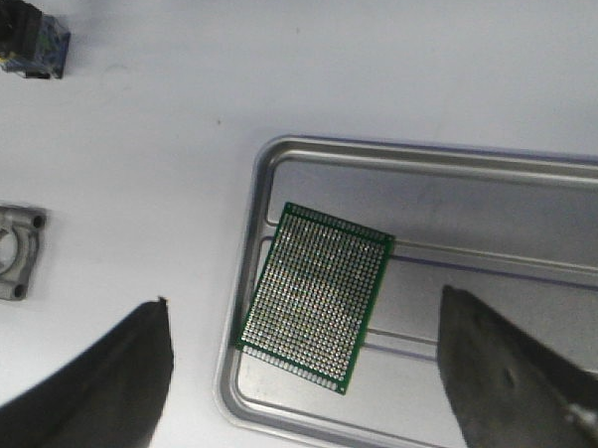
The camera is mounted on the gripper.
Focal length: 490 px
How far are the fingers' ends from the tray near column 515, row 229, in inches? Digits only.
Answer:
6.1
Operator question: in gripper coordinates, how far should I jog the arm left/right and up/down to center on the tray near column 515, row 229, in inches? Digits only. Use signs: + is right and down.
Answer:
4.0, 1.0
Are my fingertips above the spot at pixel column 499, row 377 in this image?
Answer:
yes
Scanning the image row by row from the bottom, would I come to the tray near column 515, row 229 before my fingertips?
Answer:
no
